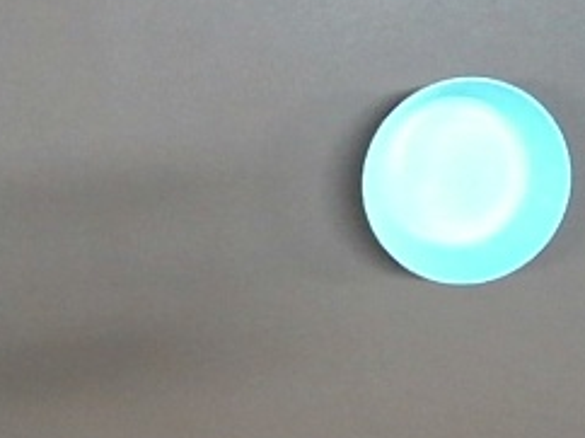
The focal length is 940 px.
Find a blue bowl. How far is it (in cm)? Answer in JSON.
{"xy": [465, 173], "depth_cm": 58.1}
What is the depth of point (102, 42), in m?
0.564
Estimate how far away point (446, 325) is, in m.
0.604
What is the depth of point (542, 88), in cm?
56.7
